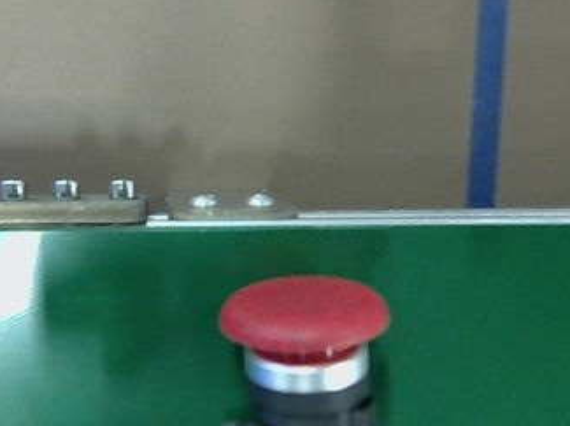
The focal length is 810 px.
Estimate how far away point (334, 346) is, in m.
0.195
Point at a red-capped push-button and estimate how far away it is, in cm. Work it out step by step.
Position in the image: (311, 319)
Edge pixels: (220, 320), (388, 320)
Size in pixels = 388 − 220 = 168 px
True size ≈ 4.2 cm
Depth = focal length × true size ÷ size in pixels = 810 × 4.2 ÷ 168 = 20.2 cm
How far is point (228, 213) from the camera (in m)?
0.212
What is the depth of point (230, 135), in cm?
27.4
